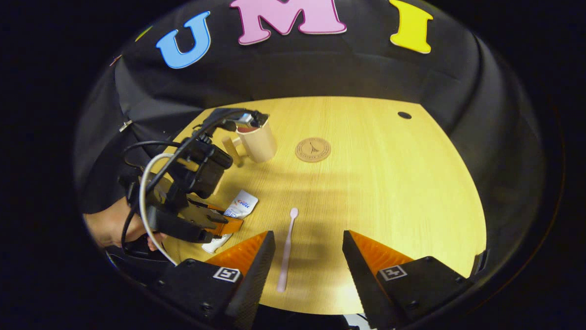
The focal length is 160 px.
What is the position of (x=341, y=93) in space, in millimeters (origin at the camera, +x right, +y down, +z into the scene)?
(195, -332, 572)

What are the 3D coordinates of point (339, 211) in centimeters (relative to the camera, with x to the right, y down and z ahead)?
(8.4, 9.6, 26.8)

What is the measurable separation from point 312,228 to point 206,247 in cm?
21.0

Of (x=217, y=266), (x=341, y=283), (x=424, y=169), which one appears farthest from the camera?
(x=424, y=169)

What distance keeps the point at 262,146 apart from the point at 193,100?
0.64 metres

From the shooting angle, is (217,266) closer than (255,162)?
Yes

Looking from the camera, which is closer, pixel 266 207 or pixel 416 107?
pixel 266 207

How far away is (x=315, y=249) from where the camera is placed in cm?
22.6

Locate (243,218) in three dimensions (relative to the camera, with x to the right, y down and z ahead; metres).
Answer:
(-0.100, 0.120, 0.292)

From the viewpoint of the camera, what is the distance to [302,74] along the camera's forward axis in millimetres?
514

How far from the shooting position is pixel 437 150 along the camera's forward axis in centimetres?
30.9

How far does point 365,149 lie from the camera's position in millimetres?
364

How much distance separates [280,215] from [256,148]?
183 mm

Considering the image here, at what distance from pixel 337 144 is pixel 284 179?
172mm

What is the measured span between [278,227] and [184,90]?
848mm

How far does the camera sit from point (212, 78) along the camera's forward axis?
1.750 ft

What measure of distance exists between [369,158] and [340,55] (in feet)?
1.39

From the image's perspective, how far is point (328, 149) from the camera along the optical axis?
1.273 ft

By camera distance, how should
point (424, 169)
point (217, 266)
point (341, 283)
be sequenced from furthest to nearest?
point (424, 169)
point (341, 283)
point (217, 266)

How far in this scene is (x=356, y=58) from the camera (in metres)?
0.41

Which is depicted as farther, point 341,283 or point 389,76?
point 389,76

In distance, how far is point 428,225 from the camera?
0.20 metres

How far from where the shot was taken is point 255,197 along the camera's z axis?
32.6 centimetres
